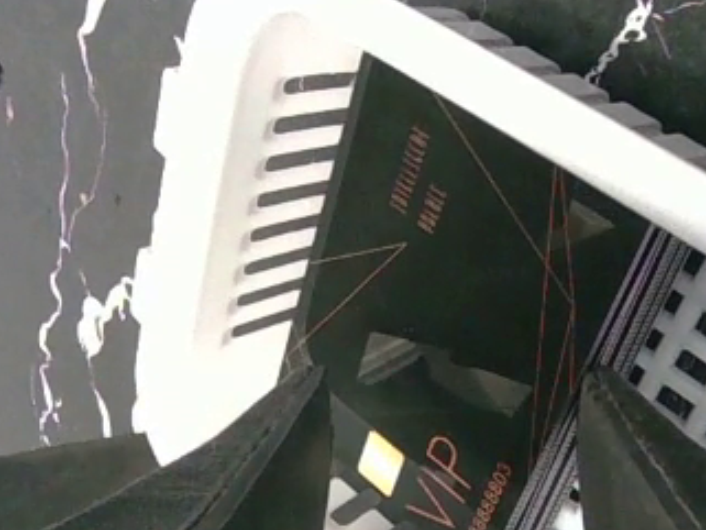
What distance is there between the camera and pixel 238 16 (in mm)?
139

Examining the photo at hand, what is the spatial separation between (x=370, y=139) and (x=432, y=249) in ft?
0.066

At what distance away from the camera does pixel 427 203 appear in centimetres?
14.8

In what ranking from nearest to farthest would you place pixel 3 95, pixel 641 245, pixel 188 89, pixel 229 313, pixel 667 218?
pixel 667 218
pixel 641 245
pixel 188 89
pixel 229 313
pixel 3 95

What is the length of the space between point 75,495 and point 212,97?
3.71 inches

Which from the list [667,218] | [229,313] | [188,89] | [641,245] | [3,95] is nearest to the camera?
[667,218]

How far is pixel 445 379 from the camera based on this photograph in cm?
15.9

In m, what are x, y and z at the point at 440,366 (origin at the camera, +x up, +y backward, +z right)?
(-0.017, -0.158, 0.015)

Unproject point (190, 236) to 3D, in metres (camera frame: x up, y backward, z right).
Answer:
(0.005, -0.167, -0.027)

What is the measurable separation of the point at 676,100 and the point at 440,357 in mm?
56

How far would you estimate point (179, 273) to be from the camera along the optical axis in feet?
0.565

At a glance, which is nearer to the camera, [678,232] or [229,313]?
[678,232]

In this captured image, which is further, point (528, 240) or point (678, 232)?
point (528, 240)

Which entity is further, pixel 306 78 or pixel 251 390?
pixel 251 390

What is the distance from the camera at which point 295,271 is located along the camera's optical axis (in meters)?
0.186

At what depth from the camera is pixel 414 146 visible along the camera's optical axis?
146mm

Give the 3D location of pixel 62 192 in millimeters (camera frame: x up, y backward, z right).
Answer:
(20, -268, -77)

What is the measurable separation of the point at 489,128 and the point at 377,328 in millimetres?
44

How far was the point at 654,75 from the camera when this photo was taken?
0.140 metres

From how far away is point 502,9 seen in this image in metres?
0.156

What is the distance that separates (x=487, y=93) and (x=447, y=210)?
0.122ft

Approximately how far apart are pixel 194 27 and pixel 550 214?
60 millimetres

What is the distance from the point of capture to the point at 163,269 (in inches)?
6.84
